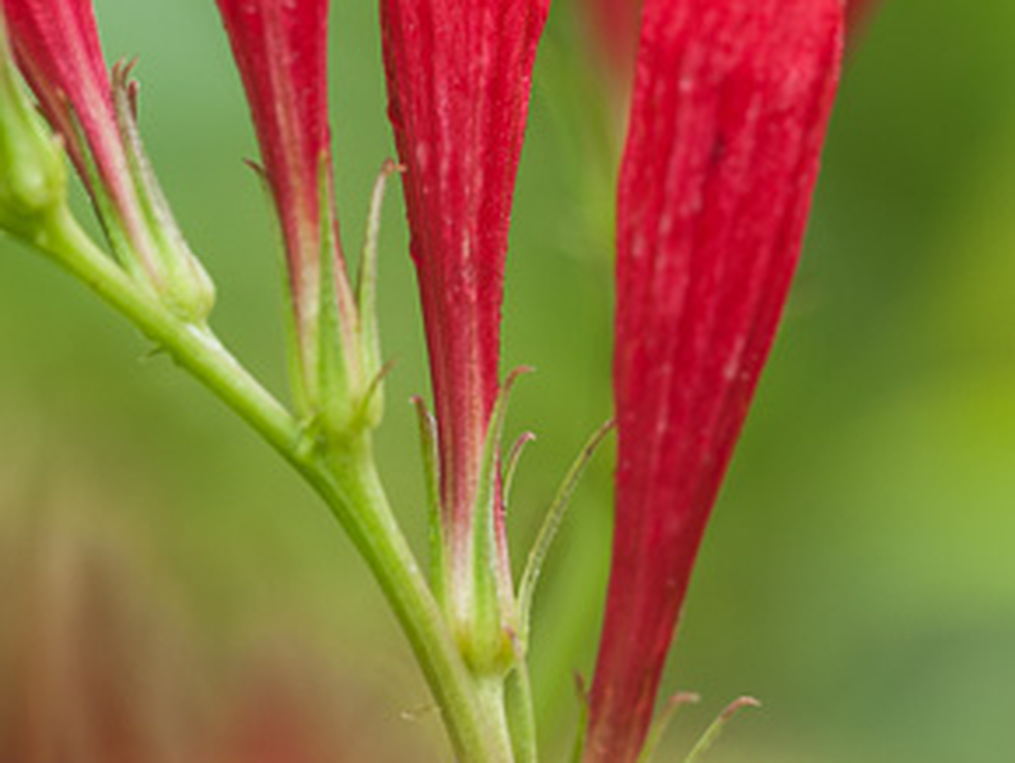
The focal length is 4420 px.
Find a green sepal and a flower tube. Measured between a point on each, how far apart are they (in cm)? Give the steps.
Green sepal: pixel (488, 565), depth ≈ 15.6 cm
Flower tube: pixel (719, 134), depth ≈ 16.1 cm
Difference across the image ≈ 1.7 cm
Depth difference = 16.1 - 15.6 = 0.5 cm
Distance = √(difference across the image² + depth difference²) = √(1.7² + 0.5²) = 1.8 cm
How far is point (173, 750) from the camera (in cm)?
13.0
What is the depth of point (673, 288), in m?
0.16
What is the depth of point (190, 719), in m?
0.13
